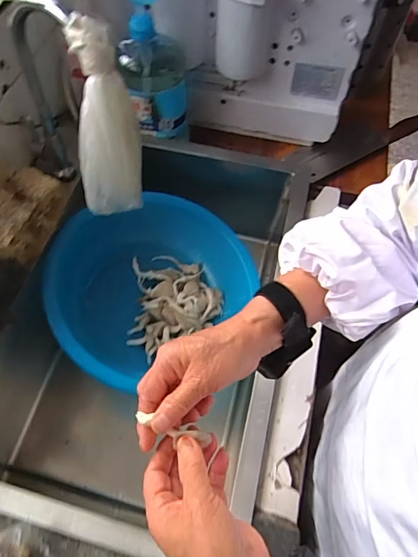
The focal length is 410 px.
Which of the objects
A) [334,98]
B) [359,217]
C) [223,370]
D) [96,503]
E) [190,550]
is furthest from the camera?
[334,98]

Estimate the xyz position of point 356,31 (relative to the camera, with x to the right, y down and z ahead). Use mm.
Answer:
(211, -359, 615)

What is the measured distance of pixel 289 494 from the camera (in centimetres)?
46.4

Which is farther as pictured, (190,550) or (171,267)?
(171,267)

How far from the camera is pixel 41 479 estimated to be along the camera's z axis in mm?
598

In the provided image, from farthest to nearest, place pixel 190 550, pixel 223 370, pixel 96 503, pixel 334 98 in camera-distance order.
pixel 334 98 → pixel 96 503 → pixel 223 370 → pixel 190 550

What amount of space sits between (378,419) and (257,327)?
11.3cm

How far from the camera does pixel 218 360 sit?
13.26 inches

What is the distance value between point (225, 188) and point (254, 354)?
584 millimetres

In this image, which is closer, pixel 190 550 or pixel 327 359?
pixel 190 550

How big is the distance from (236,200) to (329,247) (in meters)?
0.56

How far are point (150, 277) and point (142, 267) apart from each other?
2.14 inches

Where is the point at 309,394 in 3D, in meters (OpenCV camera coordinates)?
(0.123, 0.146, 0.519)

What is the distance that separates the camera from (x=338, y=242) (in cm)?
36.1

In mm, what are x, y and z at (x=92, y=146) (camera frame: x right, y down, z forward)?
(-143, -160, 490)

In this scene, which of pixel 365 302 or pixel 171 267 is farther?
pixel 171 267

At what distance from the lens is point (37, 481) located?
0.59m

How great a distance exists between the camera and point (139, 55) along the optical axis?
0.61 meters

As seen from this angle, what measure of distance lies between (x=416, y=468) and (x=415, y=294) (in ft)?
0.61

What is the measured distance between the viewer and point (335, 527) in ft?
1.25

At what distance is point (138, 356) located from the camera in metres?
0.68

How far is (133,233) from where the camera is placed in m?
0.73

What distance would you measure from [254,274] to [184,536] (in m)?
0.51
